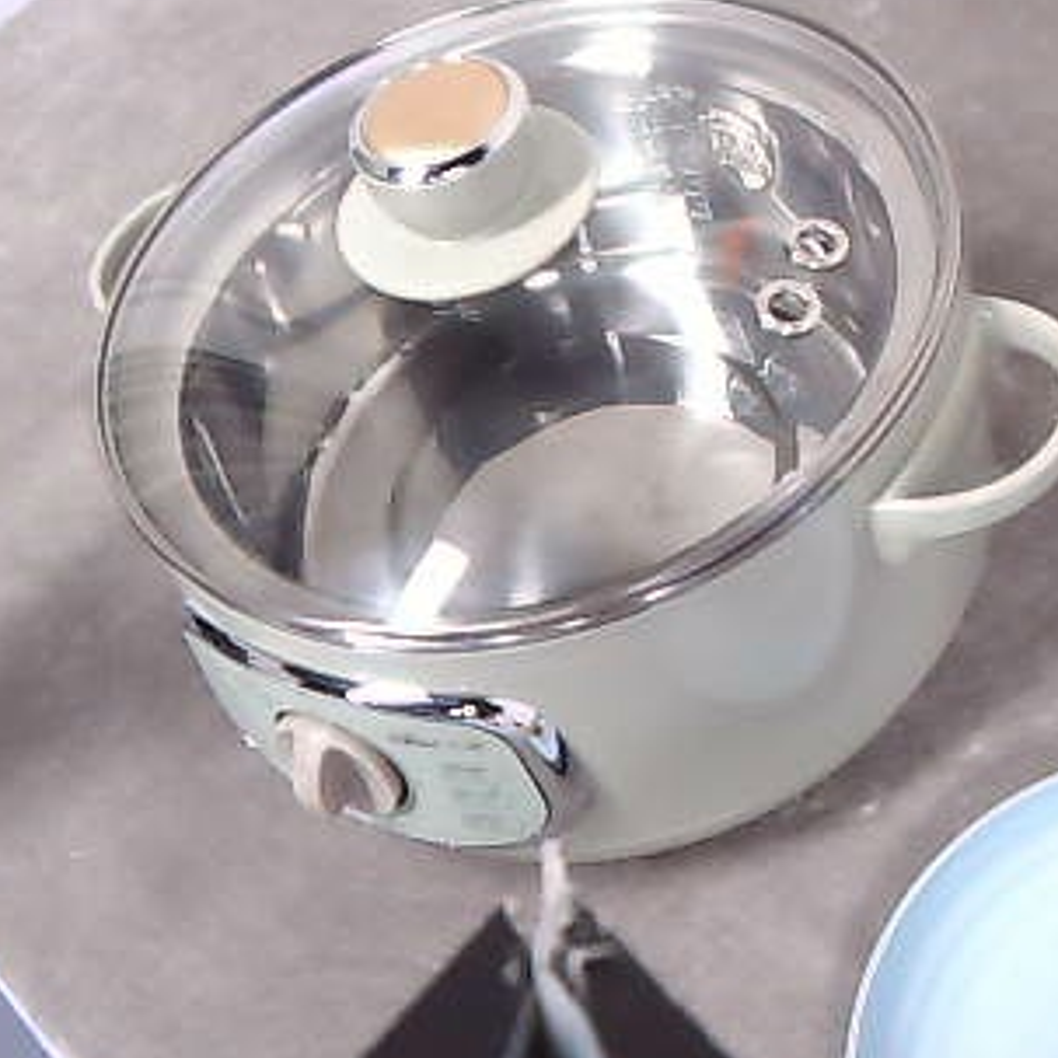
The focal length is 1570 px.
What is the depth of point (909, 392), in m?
0.374
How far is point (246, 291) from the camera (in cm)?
47.9
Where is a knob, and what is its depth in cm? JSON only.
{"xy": [333, 766], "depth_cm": 39.9}
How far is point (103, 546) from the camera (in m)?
0.601
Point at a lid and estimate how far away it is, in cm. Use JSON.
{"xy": [668, 343], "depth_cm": 52.5}
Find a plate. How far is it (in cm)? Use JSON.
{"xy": [1042, 975], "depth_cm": 41.8}
